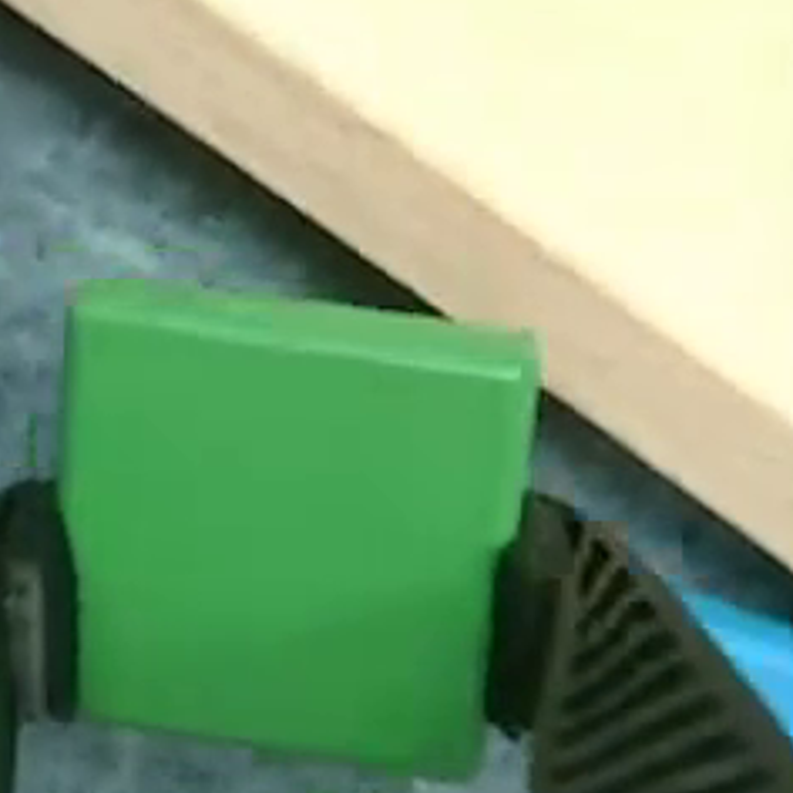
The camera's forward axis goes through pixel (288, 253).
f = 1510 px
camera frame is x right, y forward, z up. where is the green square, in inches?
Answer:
(0.0, 4.5, -0.8)
